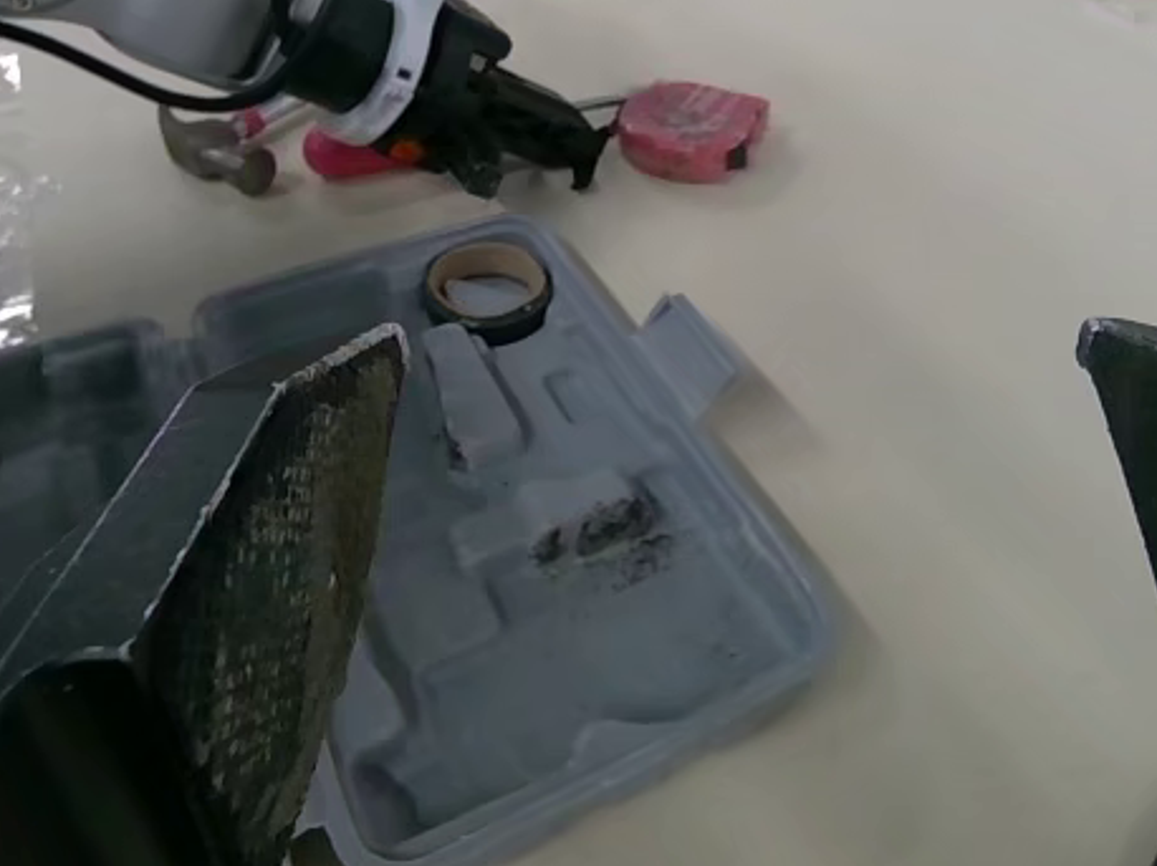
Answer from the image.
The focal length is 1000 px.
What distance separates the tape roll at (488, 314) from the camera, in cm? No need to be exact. The camera is 33 centimetres from the tape roll at (488, 314).
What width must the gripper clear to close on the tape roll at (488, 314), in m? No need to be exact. About 0.04 metres across.
